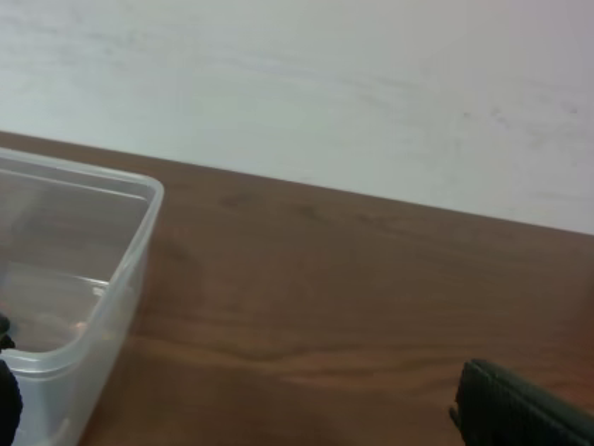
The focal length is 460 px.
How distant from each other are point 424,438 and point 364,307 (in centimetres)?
12.9

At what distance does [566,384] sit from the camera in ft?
1.303

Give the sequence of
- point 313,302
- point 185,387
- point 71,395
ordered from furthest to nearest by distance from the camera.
point 313,302 → point 185,387 → point 71,395

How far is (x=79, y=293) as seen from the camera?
0.342 meters

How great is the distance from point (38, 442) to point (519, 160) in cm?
62.5

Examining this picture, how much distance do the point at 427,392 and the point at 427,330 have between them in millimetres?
74

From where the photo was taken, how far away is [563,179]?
2.152ft

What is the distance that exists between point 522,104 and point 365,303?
0.350 meters

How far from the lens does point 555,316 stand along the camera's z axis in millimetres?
484

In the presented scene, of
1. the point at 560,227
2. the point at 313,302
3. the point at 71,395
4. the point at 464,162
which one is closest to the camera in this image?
the point at 71,395

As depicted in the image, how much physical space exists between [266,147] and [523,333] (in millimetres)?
353

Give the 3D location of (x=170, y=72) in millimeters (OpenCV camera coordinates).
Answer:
(-155, -183, 547)

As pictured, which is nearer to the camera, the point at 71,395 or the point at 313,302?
the point at 71,395

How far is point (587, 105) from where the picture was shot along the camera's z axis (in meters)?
0.609

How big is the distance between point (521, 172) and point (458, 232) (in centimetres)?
12.7

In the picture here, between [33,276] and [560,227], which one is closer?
[33,276]

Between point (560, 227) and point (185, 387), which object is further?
point (560, 227)

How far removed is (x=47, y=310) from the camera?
1.039 ft

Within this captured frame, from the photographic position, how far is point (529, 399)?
0.082 metres

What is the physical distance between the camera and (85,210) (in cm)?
32.7

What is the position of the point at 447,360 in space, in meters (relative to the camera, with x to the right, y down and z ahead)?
(0.119, 0.110, 0.386)

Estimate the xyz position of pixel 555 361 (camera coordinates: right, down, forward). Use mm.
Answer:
(216, 118, 418)

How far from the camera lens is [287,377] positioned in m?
0.325
